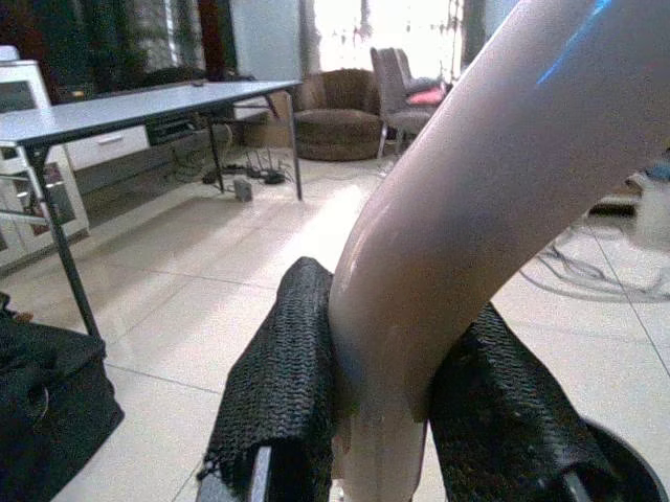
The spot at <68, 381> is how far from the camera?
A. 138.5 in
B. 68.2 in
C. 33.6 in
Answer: C. 33.6 in
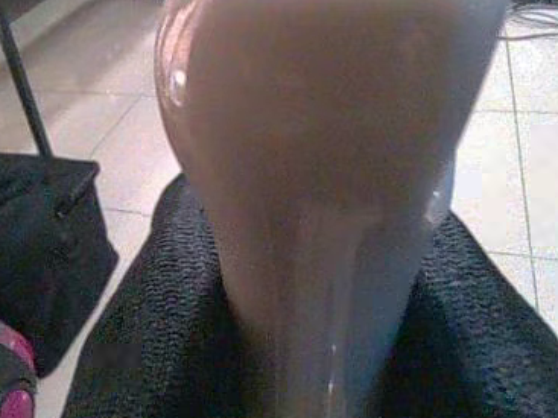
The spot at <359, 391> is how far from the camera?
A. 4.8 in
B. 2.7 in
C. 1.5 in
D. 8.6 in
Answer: B. 2.7 in
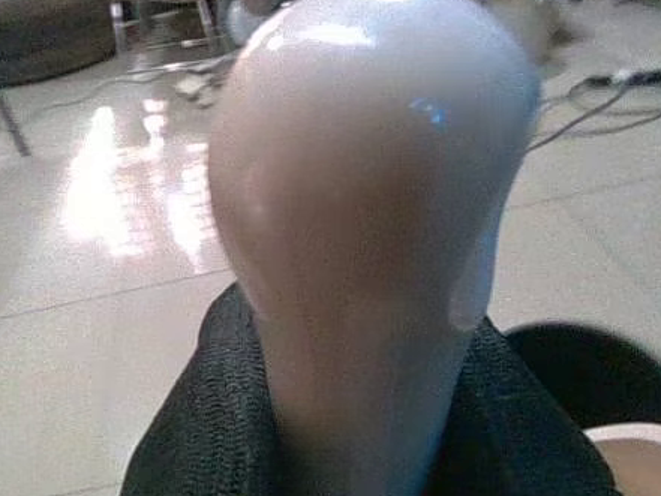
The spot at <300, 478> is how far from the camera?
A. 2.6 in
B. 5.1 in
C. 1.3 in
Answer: A. 2.6 in
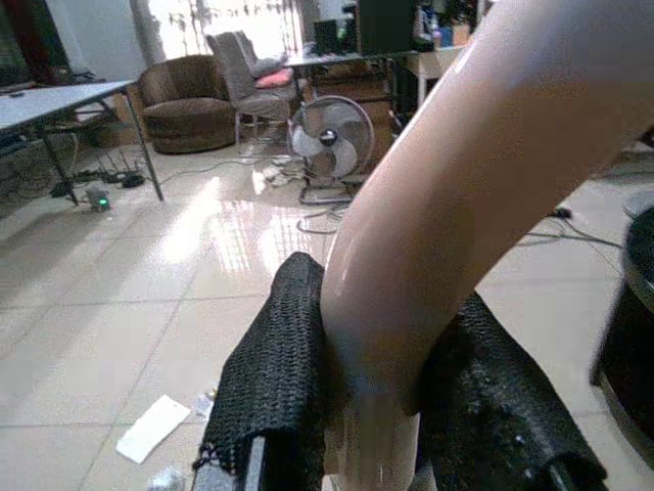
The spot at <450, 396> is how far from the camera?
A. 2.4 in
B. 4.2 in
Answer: A. 2.4 in
